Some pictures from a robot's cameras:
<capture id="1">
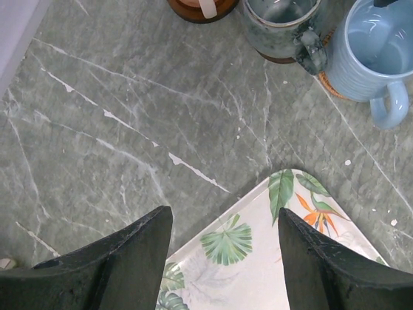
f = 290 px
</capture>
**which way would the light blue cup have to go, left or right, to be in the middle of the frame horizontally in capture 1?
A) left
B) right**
A)

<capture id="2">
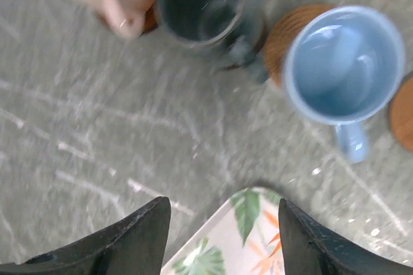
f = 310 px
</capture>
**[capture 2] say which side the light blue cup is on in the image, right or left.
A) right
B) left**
A)

